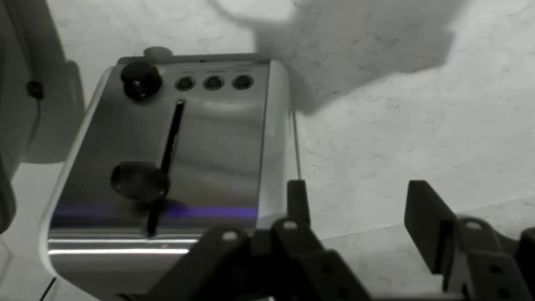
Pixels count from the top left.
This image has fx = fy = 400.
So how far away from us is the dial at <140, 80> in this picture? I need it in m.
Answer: Estimated at 0.286 m.
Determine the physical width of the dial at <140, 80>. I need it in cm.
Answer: Just about 2.8 cm.
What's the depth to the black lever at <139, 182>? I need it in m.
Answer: 0.220 m.
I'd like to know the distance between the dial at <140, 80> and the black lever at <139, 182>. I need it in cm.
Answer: I'd say 9.9 cm.
